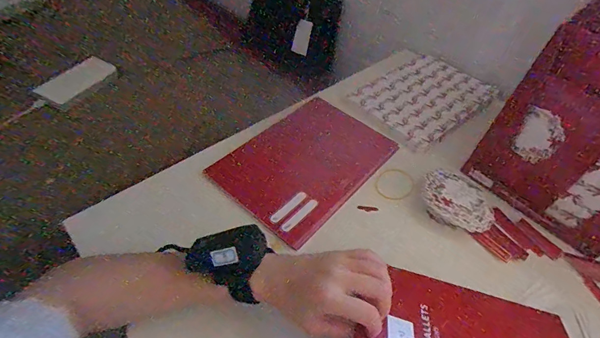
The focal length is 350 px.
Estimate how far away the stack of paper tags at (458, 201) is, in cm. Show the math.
Edges: (422, 190), (494, 215)
Actual size: about 10.4 cm
Size in pixels = sqrt((494 - 422)^2 + (215 - 190)^2) = 76 px
Depth = focal length * actual size / size in pixels = 350 * 10.4 / 76 = 47.9 cm
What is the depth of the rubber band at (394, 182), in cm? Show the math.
Edges: (374, 184), (414, 184)
Actual size: about 5.8 cm
Size in pixels = 414 - 374 = 40 px
Depth = focal length * actual size / size in pixels = 350 * 5.8 / 40 = 50.8 cm
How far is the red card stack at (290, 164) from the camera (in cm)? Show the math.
Edges: (348, 114), (250, 212)
Actual size: about 20.5 cm
Size in pixels = sqrt((348 - 250)^2 + (212 - 114)^2) = 139 px
Depth = focal length * actual size / size in pixels = 350 * 20.5 / 139 = 51.6 cm
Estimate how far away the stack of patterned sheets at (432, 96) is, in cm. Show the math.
Edges: (347, 96), (497, 90)
Actual size: about 28.3 cm
Size in pixels = sqrt((497 - 347)^2 + (96 - 90)^2) = 150 px
Depth = focal length * actual size / size in pixels = 350 * 28.3 / 150 = 66.0 cm
